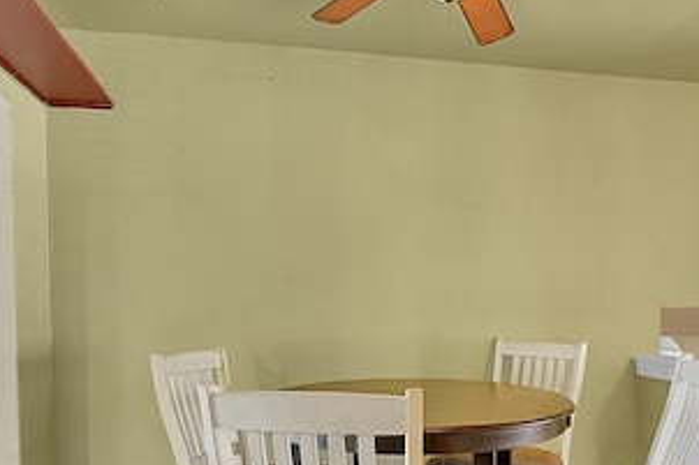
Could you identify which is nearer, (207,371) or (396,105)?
(207,371)

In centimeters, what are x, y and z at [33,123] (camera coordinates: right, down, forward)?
(-122, -40, 264)

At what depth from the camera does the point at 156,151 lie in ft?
9.15

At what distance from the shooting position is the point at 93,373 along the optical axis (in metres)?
2.65

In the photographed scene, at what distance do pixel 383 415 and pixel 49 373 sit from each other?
6.41 feet

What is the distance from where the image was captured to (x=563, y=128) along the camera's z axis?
3.09 meters

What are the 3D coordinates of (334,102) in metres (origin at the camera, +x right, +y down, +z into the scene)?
(-0.06, -0.56, 2.94)

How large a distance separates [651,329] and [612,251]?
44cm

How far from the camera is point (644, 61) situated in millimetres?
2964

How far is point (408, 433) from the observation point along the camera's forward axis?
1.12 metres

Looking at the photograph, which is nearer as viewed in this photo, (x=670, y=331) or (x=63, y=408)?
(x=63, y=408)

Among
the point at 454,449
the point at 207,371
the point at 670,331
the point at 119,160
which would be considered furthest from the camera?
the point at 670,331

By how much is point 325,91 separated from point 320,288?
2.86 feet

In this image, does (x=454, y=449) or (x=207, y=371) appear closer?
(x=454, y=449)

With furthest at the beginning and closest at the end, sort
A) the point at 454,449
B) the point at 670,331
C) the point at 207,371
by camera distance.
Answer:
the point at 670,331 > the point at 207,371 > the point at 454,449

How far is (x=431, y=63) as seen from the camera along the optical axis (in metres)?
3.02

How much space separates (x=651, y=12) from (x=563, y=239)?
3.37 feet

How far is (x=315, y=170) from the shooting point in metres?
2.89

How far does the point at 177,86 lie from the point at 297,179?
2.04 ft

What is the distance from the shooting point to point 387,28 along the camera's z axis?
270 centimetres

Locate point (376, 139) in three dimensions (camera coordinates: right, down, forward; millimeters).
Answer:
(131, -401, 2950)

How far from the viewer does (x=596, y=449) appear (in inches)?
114

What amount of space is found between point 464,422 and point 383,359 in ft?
4.33
